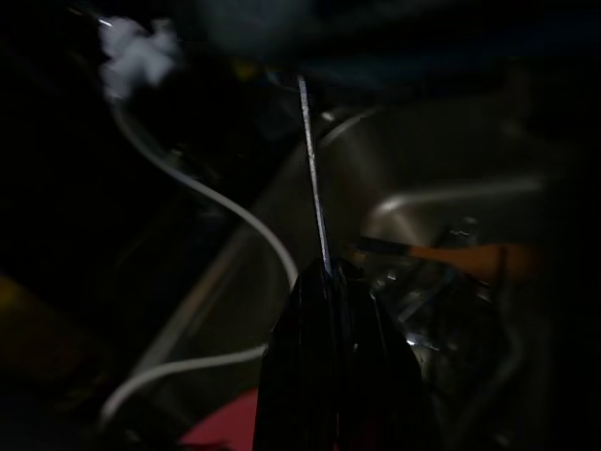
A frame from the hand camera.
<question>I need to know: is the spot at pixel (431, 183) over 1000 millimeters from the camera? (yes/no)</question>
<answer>no</answer>
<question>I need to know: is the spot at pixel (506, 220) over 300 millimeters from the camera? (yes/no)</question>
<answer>yes</answer>
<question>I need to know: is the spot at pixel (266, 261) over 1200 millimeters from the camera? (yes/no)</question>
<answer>no</answer>
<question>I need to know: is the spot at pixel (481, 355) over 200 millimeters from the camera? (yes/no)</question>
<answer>yes</answer>
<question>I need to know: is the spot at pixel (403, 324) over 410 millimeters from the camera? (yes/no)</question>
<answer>yes</answer>
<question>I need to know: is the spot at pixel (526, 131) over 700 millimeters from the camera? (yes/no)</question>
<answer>no</answer>
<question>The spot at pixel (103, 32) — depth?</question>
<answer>Somewhere near 332 millimeters.</answer>
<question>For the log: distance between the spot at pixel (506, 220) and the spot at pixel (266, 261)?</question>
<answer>My estimate is 346 millimeters.</answer>
